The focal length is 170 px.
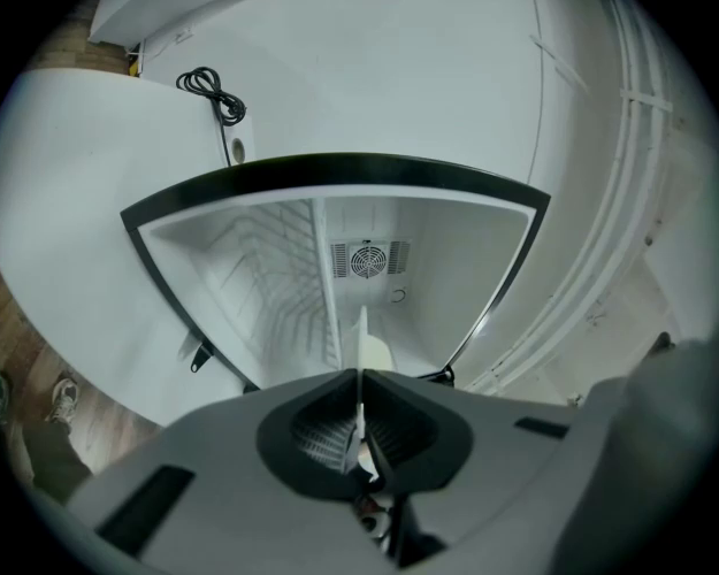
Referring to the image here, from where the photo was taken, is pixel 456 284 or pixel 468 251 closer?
pixel 468 251

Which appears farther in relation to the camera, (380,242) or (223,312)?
(380,242)

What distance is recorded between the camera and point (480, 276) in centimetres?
23.1

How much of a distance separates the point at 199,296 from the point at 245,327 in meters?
0.12

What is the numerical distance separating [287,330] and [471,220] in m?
0.47

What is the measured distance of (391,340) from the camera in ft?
1.40

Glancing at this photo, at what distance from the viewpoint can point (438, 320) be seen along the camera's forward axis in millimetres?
355

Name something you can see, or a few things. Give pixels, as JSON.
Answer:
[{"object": "plate", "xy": [360, 343]}]

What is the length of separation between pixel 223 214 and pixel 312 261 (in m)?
0.20

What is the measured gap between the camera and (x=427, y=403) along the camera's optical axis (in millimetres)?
62

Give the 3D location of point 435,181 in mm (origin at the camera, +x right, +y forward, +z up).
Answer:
(57, 111, 80)

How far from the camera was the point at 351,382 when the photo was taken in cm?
9.8

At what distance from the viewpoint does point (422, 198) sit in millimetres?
312

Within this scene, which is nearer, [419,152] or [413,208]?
[413,208]

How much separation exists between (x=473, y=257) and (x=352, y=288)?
0.28 metres

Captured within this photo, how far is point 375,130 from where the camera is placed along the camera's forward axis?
40.4 centimetres

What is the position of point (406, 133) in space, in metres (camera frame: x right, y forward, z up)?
(0.146, 0.417, 0.475)

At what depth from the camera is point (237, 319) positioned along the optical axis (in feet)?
0.85
